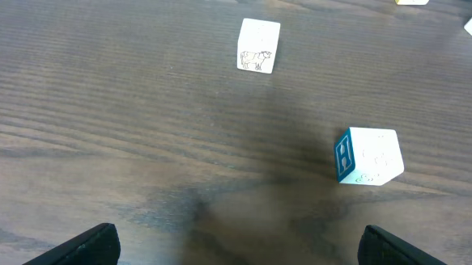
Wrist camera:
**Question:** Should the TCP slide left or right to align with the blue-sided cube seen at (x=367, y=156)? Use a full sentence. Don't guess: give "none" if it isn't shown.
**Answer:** With respect to the fingers, the blue-sided cube seen at (x=367, y=156) is located on the right.

